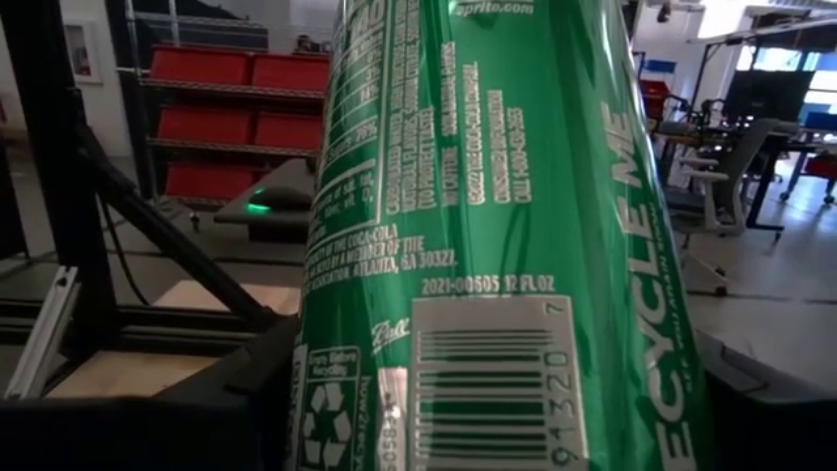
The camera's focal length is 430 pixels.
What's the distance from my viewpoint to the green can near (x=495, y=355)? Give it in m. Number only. 0.057
